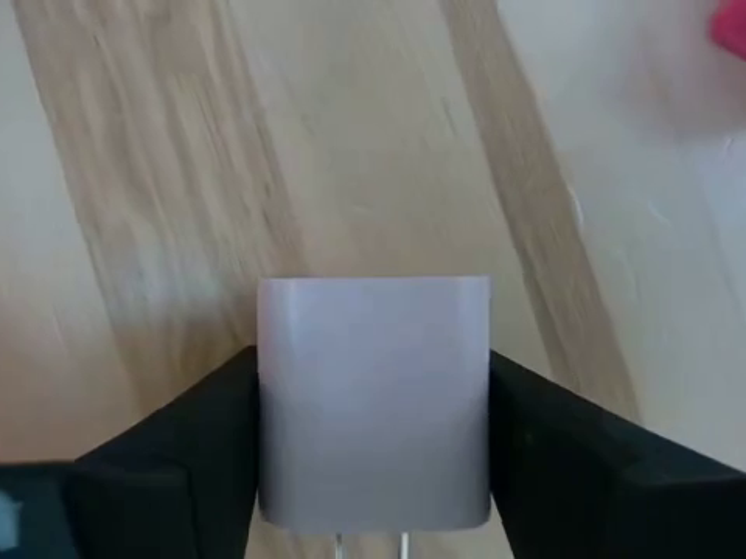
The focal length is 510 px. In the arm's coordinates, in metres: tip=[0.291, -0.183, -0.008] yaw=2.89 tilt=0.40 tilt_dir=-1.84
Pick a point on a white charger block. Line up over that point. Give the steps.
White charger block: at (373, 395)
Going straight down, the gripper lands at: (373, 372)
Offset right in the image ≈ -0.003 m
Offset up in the image ≈ -0.001 m
Image right, in the arm's axes = (cos(yaw), sin(yaw)) = (cos(2.89), sin(2.89)) = (-0.969, 0.249)
Image up, in the arm's axes = (-sin(yaw), cos(yaw)) = (-0.249, -0.969)
Move = offset right · image right + offset up · image up = -0.003 · (-0.969, 0.249) + (-0.001) · (-0.249, -0.969) = (0.003, 0.000) m
Target = tip + move = (0.291, -0.183) + (0.003, 0.000) = (0.294, -0.183) m
Length of the move = √(0.003² + 0.000²) = 0.003 m
Lined up before moving (within 0.02 m)? 0.003 < 0.02, so yes
